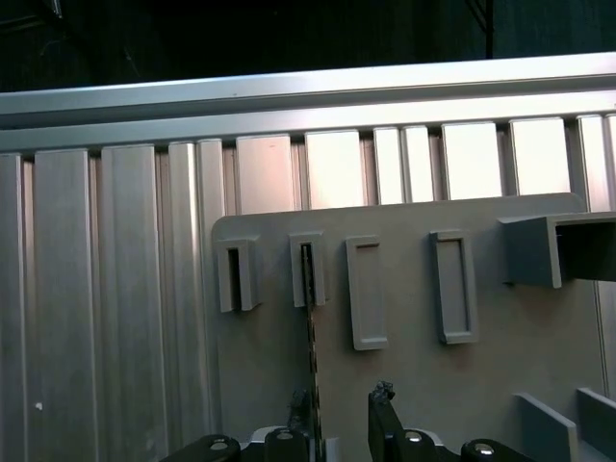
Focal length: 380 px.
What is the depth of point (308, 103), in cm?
21.9
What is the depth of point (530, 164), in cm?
21.8
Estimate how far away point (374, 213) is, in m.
0.210
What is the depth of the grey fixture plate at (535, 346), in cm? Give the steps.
Physical size ≈ 21.0 cm
Edges: (218, 343), (597, 317)
Size in pixels = √((597 − 218)² + (343 − 317)²) = 380 px
Depth = focal length × physical size ÷ size in pixels = 380 × 21.0 ÷ 380 = 21.0 cm
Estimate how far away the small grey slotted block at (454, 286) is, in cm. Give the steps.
Physical size ≈ 5.8 cm
Edges: (450, 230), (458, 342)
Size in pixels = √((458 − 450)² + (342 − 230)²) = 112 px
Depth = focal length × physical size ÷ size in pixels = 380 × 5.8 ÷ 112 = 19.7 cm
